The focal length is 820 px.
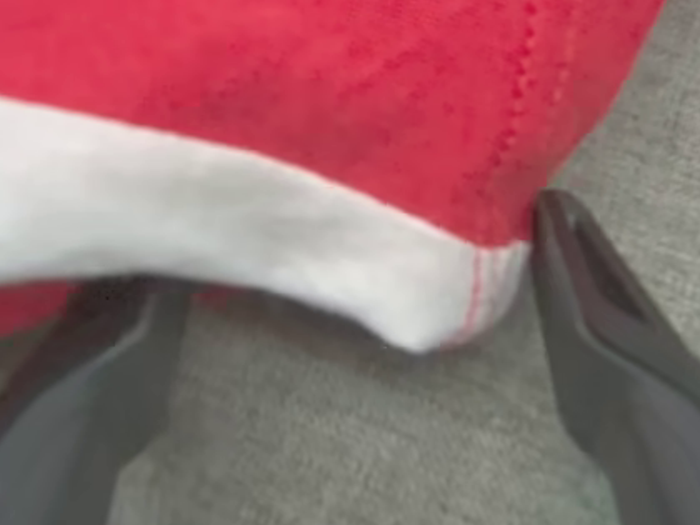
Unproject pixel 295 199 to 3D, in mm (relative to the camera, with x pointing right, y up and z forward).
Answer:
(-5, 6, 79)

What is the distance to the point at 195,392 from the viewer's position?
0.109m

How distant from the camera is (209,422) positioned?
4.24 inches

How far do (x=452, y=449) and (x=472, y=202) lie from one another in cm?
3.2

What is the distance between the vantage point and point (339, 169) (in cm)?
8.0

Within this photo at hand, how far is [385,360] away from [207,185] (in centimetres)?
4.3

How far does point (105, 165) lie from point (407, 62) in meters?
0.031

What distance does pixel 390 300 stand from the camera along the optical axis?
0.283 ft

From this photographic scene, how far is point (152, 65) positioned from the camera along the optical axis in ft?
0.232

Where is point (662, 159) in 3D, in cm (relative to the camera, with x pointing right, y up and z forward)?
(4.5, 1.5, 11.9)

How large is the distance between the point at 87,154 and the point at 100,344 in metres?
0.023

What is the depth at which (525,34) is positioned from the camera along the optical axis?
87 millimetres

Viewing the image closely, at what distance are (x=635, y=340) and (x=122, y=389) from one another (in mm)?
51

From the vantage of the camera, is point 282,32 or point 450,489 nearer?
point 282,32

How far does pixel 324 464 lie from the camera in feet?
0.342

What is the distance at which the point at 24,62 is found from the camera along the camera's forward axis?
0.068 m

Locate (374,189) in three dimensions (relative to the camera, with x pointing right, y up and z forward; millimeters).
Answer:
(3, 7, 82)

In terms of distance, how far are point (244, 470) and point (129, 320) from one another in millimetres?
28

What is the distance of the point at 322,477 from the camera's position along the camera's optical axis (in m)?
0.104

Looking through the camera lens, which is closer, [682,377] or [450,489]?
[682,377]
